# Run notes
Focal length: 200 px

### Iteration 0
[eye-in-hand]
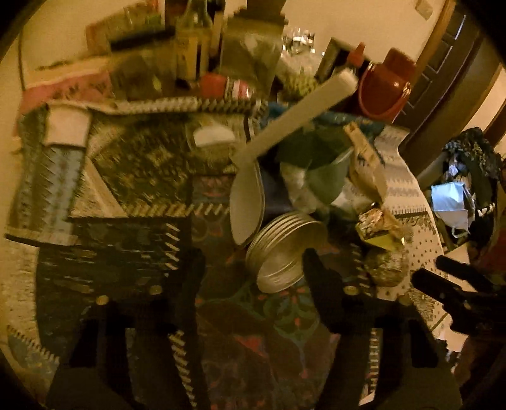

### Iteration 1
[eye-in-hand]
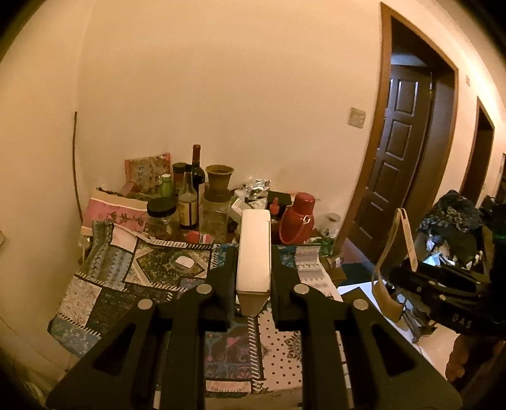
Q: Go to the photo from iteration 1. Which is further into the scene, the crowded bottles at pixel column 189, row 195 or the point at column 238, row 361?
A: The crowded bottles at pixel column 189, row 195
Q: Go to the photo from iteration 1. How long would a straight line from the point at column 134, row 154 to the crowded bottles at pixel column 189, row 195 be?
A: Around 0.415 m
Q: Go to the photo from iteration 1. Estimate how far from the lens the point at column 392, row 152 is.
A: Around 1.382 m
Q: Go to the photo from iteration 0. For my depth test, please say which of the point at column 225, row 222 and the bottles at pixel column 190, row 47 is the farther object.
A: The bottles at pixel column 190, row 47
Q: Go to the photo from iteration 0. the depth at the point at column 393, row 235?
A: Around 0.181 m
